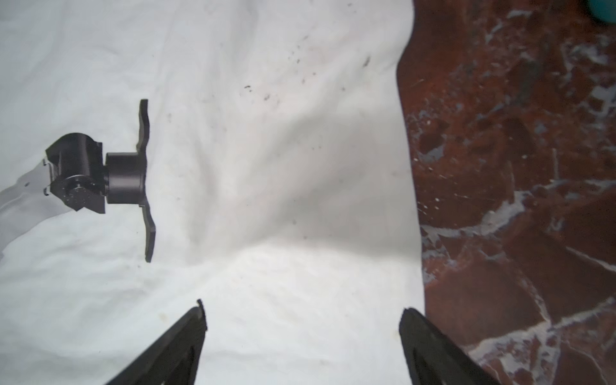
Q: What is the remaining forward travel for the fingers to reach the white cloth located at (281, 194)?
Options: 5 centimeters | 8 centimeters
A: 8 centimeters
Q: Would you say the white cloth located at (281, 194) is left or right of the gripper?
Options: left | right
A: left
